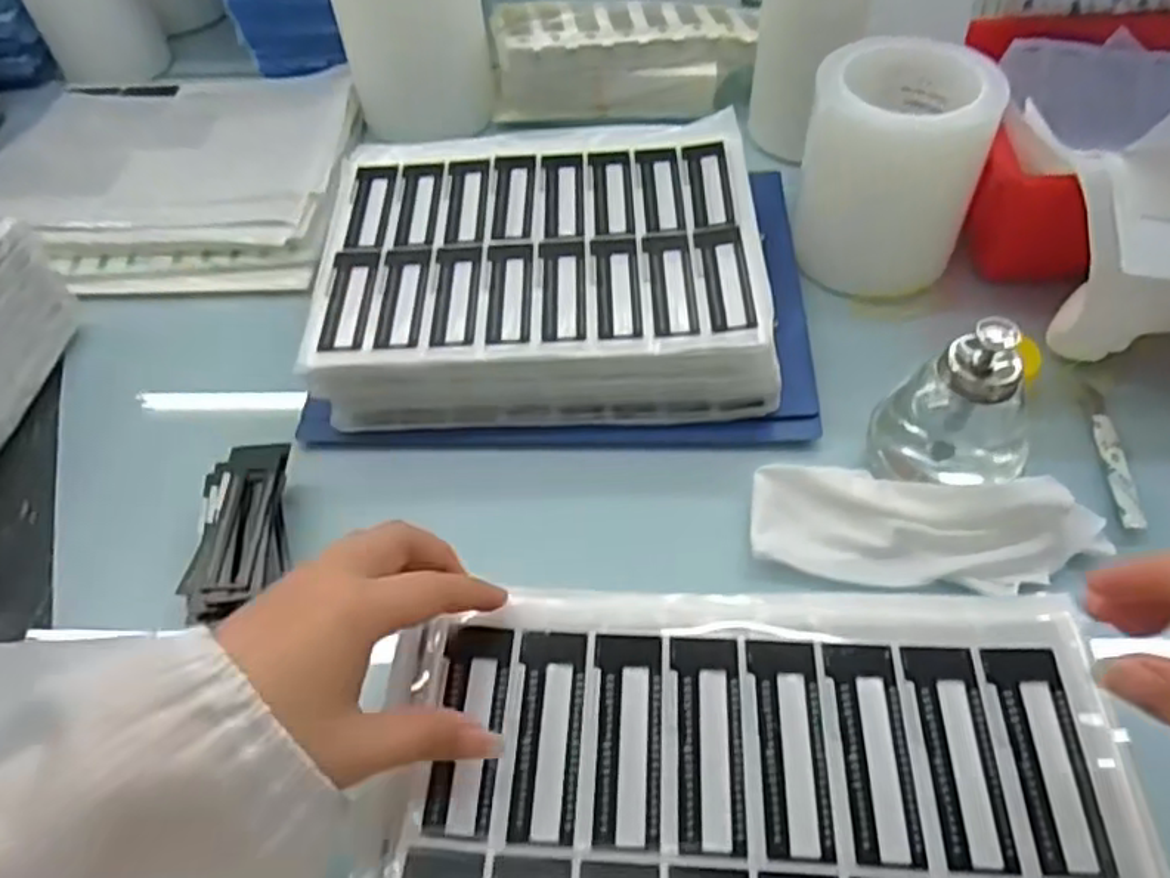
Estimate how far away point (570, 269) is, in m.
0.518
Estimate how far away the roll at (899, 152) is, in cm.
53.4
